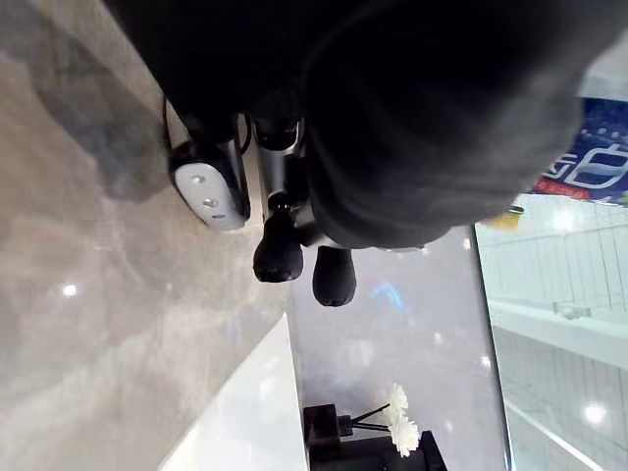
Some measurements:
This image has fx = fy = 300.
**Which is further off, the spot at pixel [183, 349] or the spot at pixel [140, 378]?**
the spot at pixel [183, 349]

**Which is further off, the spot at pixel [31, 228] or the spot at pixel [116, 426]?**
the spot at pixel [116, 426]

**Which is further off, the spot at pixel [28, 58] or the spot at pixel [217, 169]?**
the spot at pixel [217, 169]

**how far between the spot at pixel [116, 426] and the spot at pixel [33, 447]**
0.025 m

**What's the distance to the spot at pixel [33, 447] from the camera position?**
0.065 m

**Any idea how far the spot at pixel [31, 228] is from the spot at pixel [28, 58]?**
0.037 m

